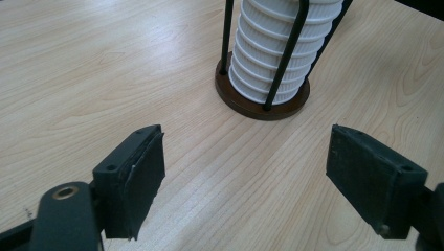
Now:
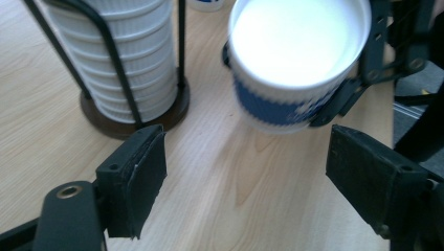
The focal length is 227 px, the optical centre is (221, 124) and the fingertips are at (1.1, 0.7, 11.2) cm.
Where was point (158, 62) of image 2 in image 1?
[313, 50]
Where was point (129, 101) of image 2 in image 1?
[273, 82]
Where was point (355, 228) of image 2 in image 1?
out of view
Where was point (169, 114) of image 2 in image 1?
[292, 103]
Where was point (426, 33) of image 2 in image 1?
out of view
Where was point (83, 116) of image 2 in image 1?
[214, 88]
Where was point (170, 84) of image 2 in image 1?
[305, 74]
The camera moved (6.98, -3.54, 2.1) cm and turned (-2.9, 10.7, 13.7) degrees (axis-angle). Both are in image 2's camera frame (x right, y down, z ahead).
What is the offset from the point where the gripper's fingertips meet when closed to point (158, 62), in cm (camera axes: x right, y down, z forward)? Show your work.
Match in image 1: (313, 50)
Lens distortion: small
Without the rotation = (313, 50) rotated by (2.9, -10.7, -13.7) degrees = (248, 27)
Parallax in x = 248 - 158 = 90 px
Pixels from centre = 248 - 221 = 27 px
Depth = (focal length * move right - pixels from centre * move ahead) / parallax = (227 * 6.98 - 27 * 2.1) / 90 = (1584.46 - 56.7) / 90 = 1527.76 / 90 = 17.0 cm
Right of the camera = (x - centre x) * depth / focal length = (158 - 221) * 17.0 / 227 = -4.7 cm
Down from the camera = (y - centre y) * depth / focal length = (62 - 124) * 17.0 / 227 = -4.6 cm
From the fingertips = (right, down, depth) - fingertips = (-4.7, -4.6, 17.0) - (1.1, 0.7, 11.2) = (-5.8, -5.3, 5.8) cm
Between the fingers? no
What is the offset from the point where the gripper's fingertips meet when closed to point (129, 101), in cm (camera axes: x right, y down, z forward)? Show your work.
Match in image 1: (273, 82)
Lens distortion: small
Without the rotation = (273, 82) rotated by (2.9, -10.7, -13.7) degrees = (218, 65)
Parallax in x = 218 - 129 = 89 px
Pixels from centre = 218 - 221 = -3 px
Depth = (focal length * move right - pixels from centre * move ahead) / parallax = (227 * 6.98 - (-3) * 2.1) / 89 = (1584.46 - (-6.3)) / 89 = 1590.76 / 89 = 17.9 cm
Right of the camera = (x - centre x) * depth / focal length = (129 - 221) * 17.9 / 227 = -7.3 cm
Down from the camera = (y - centre y) * depth / focal length = (101 - 124) * 17.9 / 227 = -1.8 cm
From the fingertips = (right, down, depth) - fingertips = (-7.3, -1.8, 17.9) - (1.1, 0.7, 11.2) = (-8.4, -2.5, 6.7) cm
Between the fingers? no
